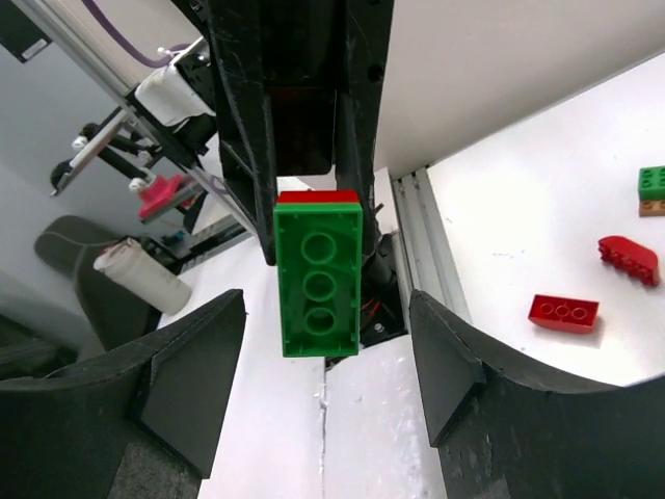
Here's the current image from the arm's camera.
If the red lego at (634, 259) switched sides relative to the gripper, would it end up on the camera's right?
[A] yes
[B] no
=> [B] no
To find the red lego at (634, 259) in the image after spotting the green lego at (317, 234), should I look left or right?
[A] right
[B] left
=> [A] right
